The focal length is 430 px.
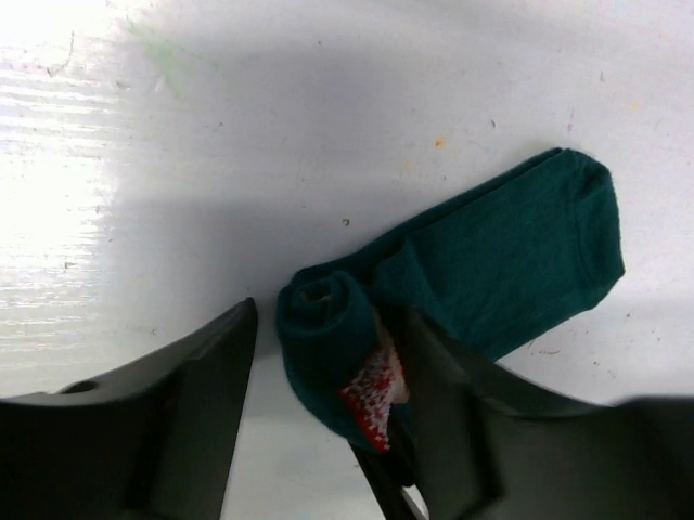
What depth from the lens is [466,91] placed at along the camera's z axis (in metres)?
0.145

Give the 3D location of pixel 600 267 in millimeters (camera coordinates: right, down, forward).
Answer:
(116, 2, 191)

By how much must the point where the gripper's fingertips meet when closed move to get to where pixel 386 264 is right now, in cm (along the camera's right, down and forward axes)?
(2.1, -1.7, 0.6)

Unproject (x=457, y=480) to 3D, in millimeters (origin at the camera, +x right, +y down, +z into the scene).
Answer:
(20, 39, 76)

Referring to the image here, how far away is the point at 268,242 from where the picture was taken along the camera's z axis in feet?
0.475

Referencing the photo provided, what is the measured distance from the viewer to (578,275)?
191 millimetres

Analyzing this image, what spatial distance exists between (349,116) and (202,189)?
5.2 centimetres

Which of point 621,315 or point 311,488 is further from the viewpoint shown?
point 621,315

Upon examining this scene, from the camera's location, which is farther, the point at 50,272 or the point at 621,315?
the point at 621,315

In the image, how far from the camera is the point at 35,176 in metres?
0.115

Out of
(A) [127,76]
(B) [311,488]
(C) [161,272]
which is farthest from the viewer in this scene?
(B) [311,488]

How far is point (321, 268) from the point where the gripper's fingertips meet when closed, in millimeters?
17

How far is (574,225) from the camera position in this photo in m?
0.180

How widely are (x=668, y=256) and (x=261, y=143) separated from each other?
21.4cm

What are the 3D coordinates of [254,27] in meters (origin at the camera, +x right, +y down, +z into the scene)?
(-0.025, -0.066, 0.117)

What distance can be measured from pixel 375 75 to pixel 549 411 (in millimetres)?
111

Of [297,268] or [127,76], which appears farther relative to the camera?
[297,268]

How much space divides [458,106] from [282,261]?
8.1 cm

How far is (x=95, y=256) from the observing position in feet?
0.423

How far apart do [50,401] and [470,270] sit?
5.74 inches

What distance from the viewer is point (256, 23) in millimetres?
117

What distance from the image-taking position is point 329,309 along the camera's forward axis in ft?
0.454

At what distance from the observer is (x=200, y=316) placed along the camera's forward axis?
0.148m

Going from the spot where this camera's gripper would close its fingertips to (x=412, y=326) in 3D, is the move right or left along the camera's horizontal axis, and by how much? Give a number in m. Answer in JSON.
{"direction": "right", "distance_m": 0.026}

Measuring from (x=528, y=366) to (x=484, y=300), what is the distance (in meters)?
0.065

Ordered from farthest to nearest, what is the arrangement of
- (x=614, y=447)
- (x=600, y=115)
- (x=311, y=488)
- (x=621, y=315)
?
(x=621, y=315) > (x=311, y=488) > (x=600, y=115) > (x=614, y=447)

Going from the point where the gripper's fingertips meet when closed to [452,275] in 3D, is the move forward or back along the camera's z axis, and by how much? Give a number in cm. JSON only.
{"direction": "forward", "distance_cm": 2.0}
